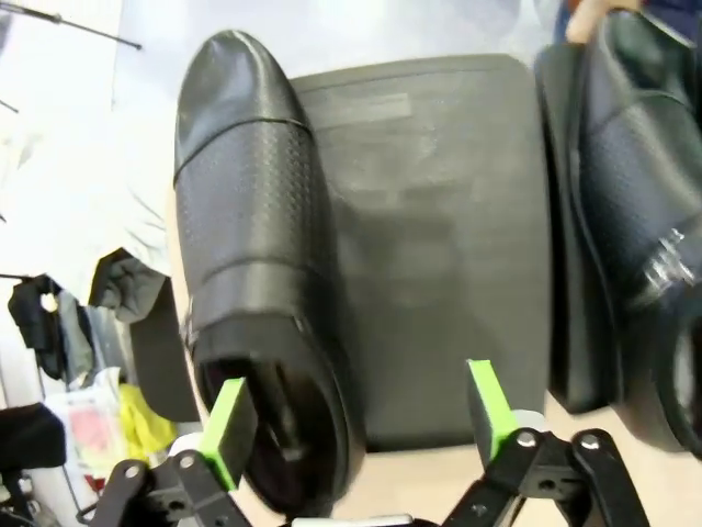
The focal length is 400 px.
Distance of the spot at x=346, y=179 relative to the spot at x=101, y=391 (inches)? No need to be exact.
Around 55 in.

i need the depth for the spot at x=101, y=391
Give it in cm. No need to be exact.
Roughly 118 cm.

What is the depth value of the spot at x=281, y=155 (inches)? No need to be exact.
7 in or so.

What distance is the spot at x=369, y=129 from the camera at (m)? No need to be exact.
0.22 m from the camera.

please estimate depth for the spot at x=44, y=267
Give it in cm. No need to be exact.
Roughly 64 cm.

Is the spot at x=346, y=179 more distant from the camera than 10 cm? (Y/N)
Y.

